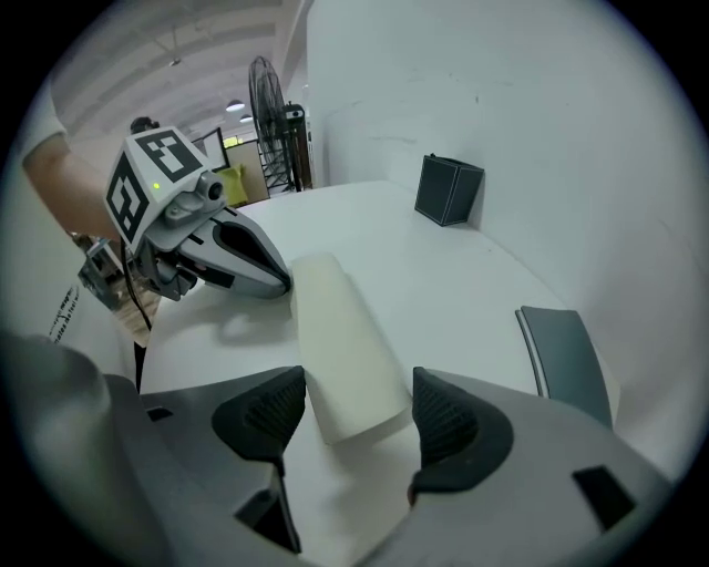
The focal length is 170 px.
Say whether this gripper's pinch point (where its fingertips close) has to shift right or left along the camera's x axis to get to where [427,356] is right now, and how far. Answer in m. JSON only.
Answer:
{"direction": "right", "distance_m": 0.074}

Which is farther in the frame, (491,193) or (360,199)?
(360,199)

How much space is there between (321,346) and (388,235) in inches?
9.23

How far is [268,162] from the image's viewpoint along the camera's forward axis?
212.0 centimetres

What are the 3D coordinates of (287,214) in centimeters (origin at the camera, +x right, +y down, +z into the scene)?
(-16.6, -16.5, 36.4)

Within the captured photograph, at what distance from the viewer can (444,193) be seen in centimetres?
27.4

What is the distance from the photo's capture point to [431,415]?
0.211 feet

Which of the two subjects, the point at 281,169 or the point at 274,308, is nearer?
the point at 274,308

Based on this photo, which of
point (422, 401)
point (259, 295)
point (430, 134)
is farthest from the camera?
point (430, 134)

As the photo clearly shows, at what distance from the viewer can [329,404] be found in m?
0.091

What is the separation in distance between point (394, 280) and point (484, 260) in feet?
0.564

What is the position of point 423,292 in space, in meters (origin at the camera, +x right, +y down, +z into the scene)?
(0.082, 0.011, 0.200)

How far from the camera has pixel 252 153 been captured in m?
1.795

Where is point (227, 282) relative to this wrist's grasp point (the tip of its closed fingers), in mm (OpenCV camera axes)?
(-113, -54, 26)

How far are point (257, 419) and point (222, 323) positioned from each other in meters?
0.174

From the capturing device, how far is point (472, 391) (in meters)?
0.053

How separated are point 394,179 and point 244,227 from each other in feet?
1.727

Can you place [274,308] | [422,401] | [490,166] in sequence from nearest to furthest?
[422,401] → [274,308] → [490,166]

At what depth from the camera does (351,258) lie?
24.6 cm

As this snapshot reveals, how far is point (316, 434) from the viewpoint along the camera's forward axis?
0.104 meters

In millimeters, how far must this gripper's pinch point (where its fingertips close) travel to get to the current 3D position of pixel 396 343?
68

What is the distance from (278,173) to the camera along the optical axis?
2.330 meters

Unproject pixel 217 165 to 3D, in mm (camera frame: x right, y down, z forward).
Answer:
(-1535, -1303, 1290)

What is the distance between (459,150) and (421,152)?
123mm

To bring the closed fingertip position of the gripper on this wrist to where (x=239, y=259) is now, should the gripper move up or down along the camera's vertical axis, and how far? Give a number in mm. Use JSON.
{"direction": "up", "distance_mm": 75}

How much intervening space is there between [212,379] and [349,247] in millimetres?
249

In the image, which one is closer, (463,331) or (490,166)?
(463,331)
